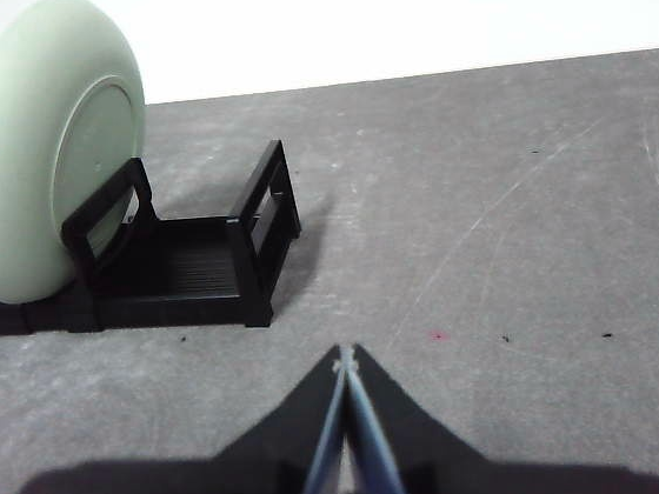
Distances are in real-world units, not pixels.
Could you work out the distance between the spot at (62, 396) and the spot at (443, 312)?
0.230 m
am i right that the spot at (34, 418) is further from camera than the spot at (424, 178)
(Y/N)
N
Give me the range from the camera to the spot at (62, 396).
0.314 m
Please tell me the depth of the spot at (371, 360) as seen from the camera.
0.118 m
